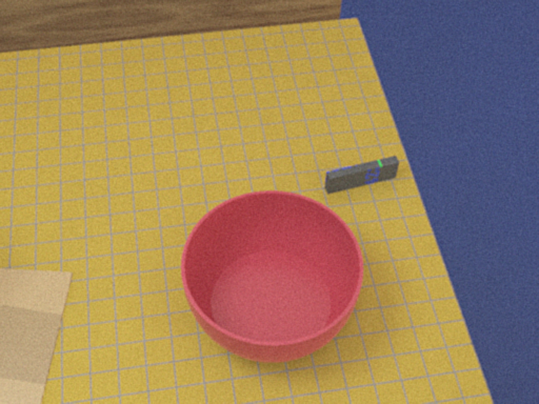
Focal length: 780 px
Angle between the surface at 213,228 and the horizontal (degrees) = 83
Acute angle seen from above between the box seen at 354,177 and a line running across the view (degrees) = 17
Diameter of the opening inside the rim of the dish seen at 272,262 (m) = 0.136
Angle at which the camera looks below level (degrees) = 53
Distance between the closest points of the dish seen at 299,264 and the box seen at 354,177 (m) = 0.058
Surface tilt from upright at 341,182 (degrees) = 0
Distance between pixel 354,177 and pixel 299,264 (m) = 0.101
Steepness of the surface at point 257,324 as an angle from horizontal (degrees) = 0
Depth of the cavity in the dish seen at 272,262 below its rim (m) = 0.060
